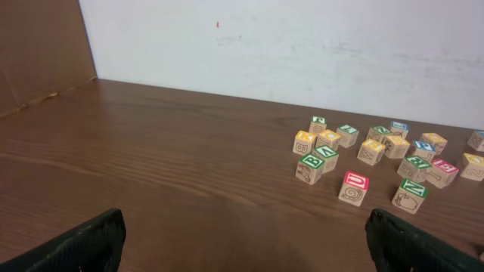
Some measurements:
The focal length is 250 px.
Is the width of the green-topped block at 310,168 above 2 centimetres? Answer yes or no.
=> yes
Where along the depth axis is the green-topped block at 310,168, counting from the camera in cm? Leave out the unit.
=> 35.3
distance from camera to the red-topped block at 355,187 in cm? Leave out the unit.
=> 32.2
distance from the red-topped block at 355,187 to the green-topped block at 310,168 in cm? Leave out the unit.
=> 6.3
